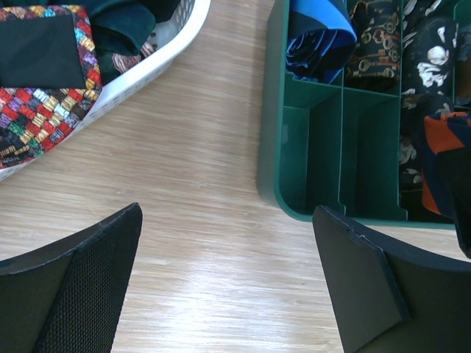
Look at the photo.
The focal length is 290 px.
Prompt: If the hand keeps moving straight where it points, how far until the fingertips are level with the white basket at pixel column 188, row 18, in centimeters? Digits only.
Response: 15.2

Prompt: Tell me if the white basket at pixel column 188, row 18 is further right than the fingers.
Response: no

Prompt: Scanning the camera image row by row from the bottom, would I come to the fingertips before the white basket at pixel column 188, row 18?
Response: yes

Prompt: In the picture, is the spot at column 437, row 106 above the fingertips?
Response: yes

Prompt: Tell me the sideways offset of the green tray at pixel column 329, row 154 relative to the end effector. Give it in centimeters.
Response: right by 9.0

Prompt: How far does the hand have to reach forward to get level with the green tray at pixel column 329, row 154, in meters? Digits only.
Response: 0.105

